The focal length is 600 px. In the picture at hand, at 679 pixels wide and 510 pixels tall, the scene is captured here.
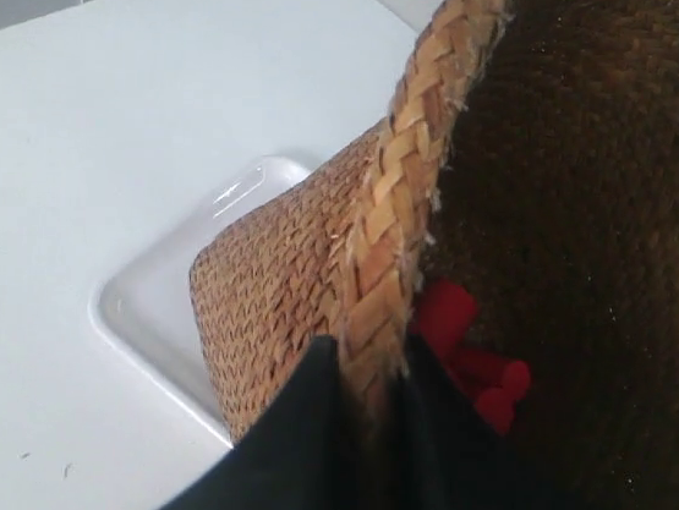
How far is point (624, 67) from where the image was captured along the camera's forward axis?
19.0 centimetres

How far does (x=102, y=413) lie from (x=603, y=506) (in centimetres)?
26.4

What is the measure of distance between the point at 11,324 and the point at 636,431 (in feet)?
1.095

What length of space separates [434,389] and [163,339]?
1.011 feet

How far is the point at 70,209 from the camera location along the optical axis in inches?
16.31

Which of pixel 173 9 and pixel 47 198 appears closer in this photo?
pixel 47 198

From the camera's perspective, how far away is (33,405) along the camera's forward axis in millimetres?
344

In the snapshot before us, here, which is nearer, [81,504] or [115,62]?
[81,504]

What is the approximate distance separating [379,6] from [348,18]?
0.169 feet

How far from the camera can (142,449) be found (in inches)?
13.54

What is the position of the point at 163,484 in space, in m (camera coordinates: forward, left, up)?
(0.337, 0.094, -0.123)

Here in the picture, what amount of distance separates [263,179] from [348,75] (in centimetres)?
16.7

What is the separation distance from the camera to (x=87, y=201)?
42.1 cm

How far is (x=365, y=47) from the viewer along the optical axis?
0.598 metres

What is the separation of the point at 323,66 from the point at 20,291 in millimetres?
324

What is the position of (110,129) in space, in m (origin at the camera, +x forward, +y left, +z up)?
(0.461, 0.173, 0.096)

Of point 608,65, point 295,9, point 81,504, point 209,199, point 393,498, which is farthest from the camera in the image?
point 295,9

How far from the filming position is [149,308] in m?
0.386

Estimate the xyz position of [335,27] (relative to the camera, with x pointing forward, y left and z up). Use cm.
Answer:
(60.5, 0.4, 23.3)

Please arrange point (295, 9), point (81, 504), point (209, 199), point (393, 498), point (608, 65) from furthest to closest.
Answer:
point (295, 9) → point (209, 199) → point (81, 504) → point (608, 65) → point (393, 498)

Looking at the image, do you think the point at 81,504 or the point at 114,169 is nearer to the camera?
the point at 81,504

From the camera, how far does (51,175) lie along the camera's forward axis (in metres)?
0.426

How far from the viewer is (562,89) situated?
0.199 metres
